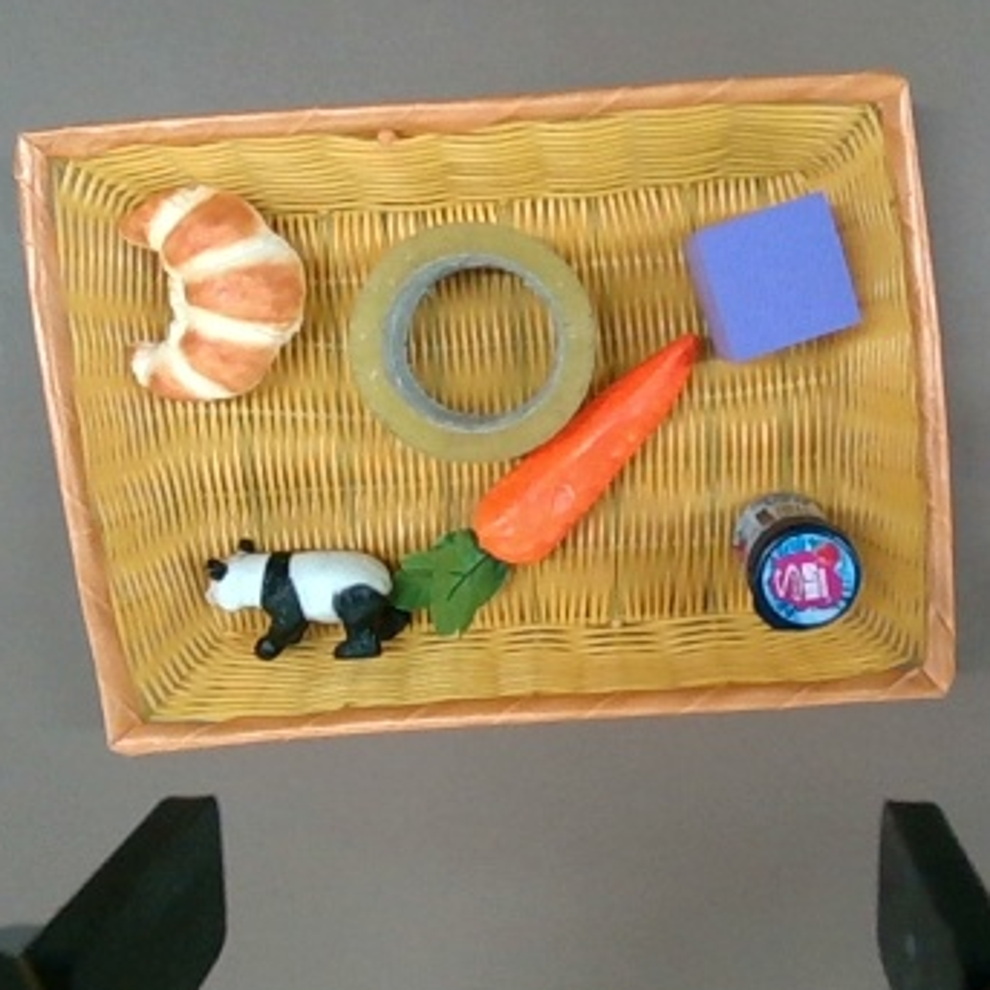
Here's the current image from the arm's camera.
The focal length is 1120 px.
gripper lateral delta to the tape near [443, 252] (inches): left: 2.8
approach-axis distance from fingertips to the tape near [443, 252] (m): 0.350
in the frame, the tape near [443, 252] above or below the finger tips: above
